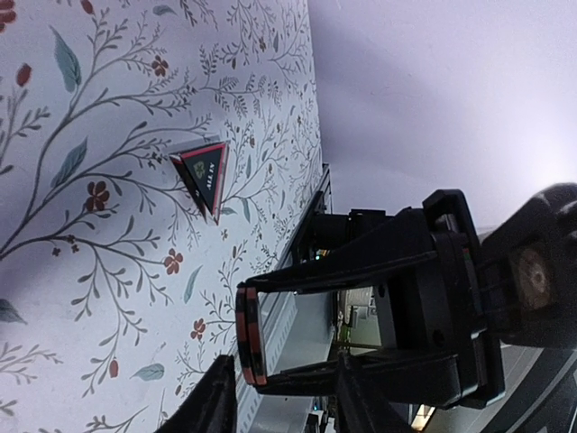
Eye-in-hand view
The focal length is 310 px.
Point <68, 229> vs point <182, 226>: is the first one nearer the camera? yes
Estimate the distance that separates point <354, 46> and point <68, 229>. I need it in cm. Point <68, 229> lies at a distance from point <354, 46> of about 60.2 cm.
What depth would a depth sensor at the camera report for point <316, 245> in cm? Relative to the camera, point <316, 245> sits at a depth of 50.8 cm.
